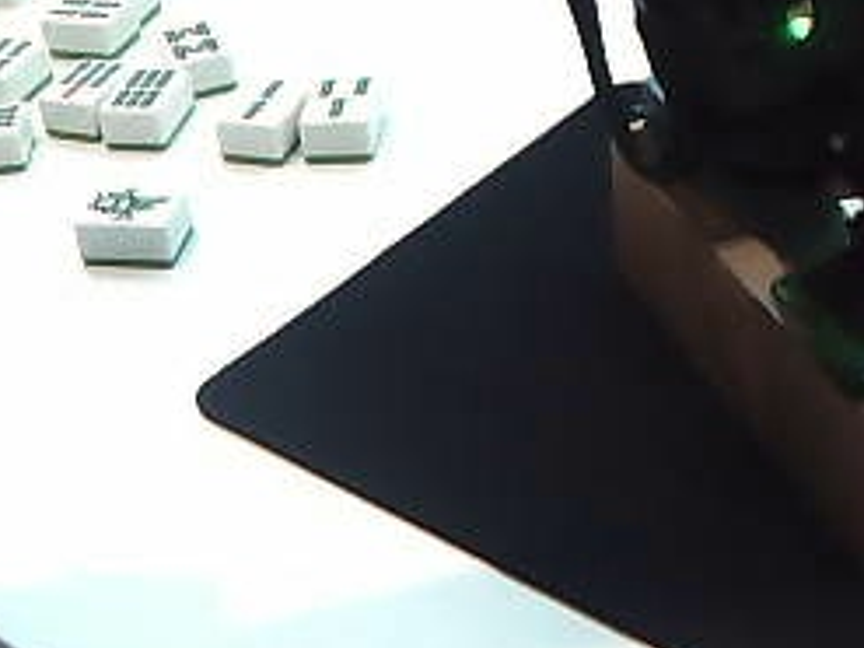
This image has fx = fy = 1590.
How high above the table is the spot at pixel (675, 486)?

approximately 0.000 metres

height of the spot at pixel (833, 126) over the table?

approximately 0.135 metres

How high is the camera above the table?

approximately 0.366 metres

